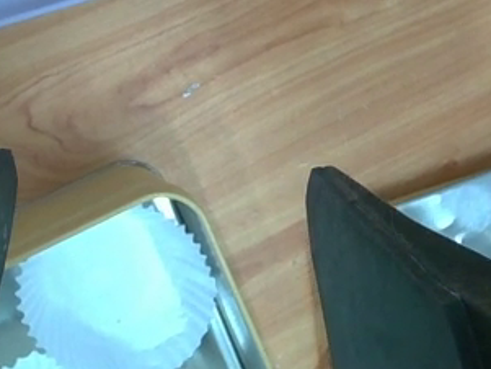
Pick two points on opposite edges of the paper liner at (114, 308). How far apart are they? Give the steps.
Real size ≈ 7.3 cm
Edges: (39, 346), (207, 262)
Apparent size = √((207 - 39)² + (346 - 262)²) = 188 px
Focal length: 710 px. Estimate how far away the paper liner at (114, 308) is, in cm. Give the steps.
Distance = focal length × real size / apparent size = 710 × 7.3 / 188 = 27.6 cm
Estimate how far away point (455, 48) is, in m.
0.350
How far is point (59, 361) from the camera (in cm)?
27.8
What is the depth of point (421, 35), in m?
0.343
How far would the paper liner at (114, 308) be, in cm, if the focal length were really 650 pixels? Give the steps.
Distance = focal length × real size / apparent size = 650 × 7.3 / 188 = 25.2 cm
